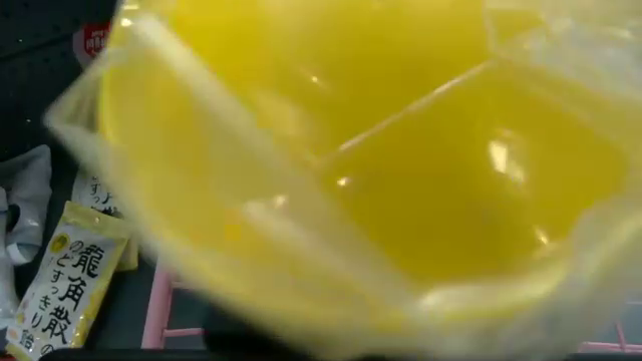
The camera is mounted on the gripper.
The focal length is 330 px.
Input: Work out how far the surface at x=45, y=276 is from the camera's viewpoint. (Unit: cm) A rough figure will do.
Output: It's roughly 42 cm from the lens.
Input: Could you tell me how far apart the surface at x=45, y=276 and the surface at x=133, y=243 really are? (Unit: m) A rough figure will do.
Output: It's about 0.13 m.
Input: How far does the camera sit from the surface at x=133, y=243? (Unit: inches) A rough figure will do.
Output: That's 16 in.
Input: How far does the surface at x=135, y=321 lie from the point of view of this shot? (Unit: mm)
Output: It's about 377 mm away.
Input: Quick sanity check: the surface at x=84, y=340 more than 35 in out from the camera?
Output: No
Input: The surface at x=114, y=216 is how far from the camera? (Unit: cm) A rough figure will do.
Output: It's about 42 cm away.
